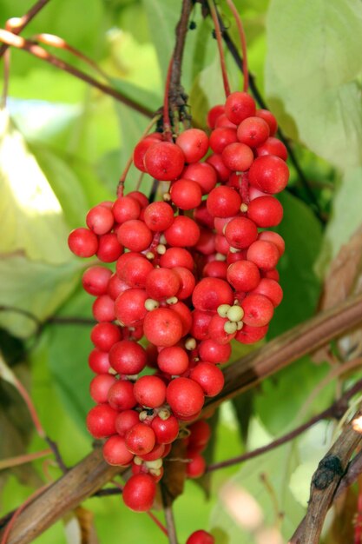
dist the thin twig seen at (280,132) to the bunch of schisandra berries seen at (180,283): 9.4 centimeters
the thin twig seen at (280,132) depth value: 26.5 centimeters
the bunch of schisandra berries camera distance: 18.2 centimeters
